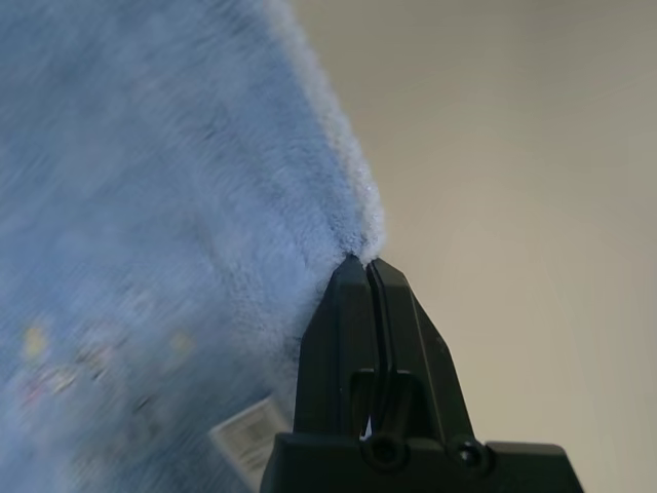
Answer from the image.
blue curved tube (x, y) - No blue curved tube visible
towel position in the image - <155, 227>
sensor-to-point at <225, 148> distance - 11 centimeters
